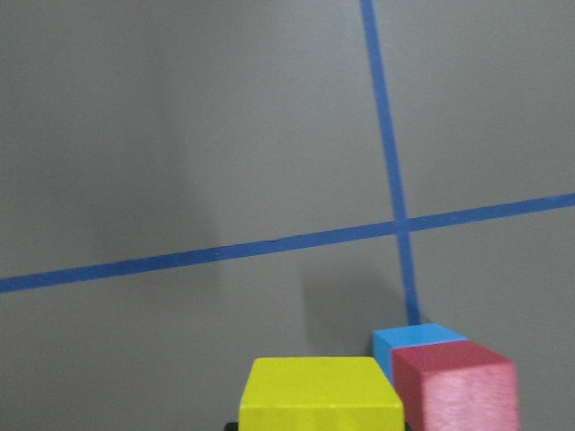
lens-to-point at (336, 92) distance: 312 mm
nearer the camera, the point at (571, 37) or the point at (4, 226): The point at (4, 226)
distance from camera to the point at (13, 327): 283 mm
